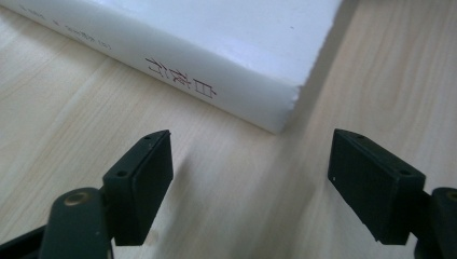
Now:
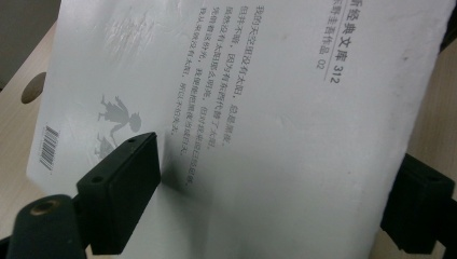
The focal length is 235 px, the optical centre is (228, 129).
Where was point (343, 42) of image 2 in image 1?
out of view
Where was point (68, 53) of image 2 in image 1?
out of view
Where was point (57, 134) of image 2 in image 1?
out of view
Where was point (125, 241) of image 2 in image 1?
on the gripper
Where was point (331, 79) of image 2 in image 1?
out of view
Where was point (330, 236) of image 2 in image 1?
out of view
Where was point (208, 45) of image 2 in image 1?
out of view
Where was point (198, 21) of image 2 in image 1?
out of view
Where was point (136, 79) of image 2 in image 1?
out of view
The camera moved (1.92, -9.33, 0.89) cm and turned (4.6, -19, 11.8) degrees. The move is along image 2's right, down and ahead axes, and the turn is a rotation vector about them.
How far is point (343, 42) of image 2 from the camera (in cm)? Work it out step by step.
Match in image 1: out of view, so can't triangulate
Estimated depth ≈ 6.3 cm
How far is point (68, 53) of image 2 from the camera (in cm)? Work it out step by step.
Match in image 1: out of view, so can't triangulate
Estimated depth ≈ 14.3 cm
